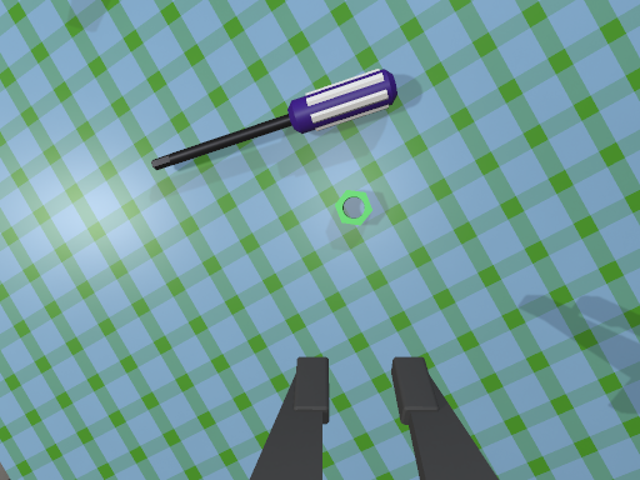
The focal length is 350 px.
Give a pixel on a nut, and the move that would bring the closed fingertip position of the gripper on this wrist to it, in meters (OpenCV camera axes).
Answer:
(341, 208), offset (0.000, -0.049, 0.075)

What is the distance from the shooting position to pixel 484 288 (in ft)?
0.572

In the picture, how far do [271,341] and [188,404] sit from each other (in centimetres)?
6.2

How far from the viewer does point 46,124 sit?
19.5cm

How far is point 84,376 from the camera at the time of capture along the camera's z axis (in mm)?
206

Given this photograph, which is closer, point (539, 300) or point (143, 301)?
point (539, 300)

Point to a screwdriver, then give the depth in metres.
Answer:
[308, 113], 0.161 metres

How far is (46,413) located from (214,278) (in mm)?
136

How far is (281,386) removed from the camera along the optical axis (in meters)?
0.192

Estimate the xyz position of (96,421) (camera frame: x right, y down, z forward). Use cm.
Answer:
(-13.1, 10.7, 20.7)

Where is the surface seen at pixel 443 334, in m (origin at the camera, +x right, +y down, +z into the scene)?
(0.062, 0.048, 0.179)

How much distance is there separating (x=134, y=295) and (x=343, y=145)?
5.54 inches

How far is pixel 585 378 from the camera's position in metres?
0.172

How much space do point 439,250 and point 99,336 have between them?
0.194m

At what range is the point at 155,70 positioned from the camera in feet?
0.606

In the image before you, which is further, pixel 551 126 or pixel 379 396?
pixel 379 396

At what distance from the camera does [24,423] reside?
0.700 feet

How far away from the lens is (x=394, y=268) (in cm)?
17.9
